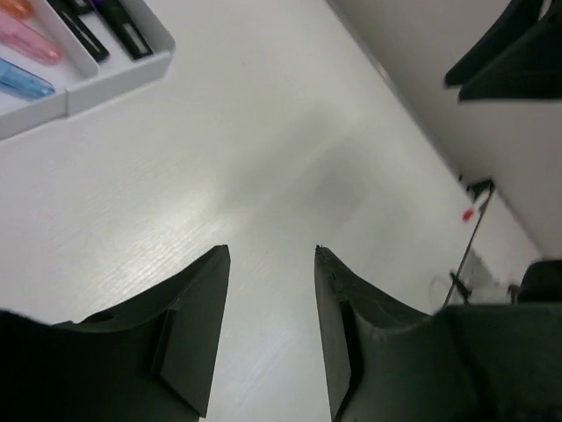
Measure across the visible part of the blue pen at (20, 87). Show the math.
Real size ≈ 2.5 cm
Endpoints: (17, 96), (28, 72)
Apparent size = sqrt((28 - 17)^2 + (96 - 72)^2) = 26 px
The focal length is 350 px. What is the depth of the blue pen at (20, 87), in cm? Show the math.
Distance from the camera = focal length * real size / apparent size = 350 * 2.5 / 26 = 33.7 cm
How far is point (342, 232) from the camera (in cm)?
48.2
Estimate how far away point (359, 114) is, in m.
0.586
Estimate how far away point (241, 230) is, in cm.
40.0
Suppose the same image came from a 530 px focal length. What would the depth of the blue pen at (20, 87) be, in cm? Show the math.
Distance from the camera = focal length * real size / apparent size = 530 * 2.5 / 26 = 51.0 cm
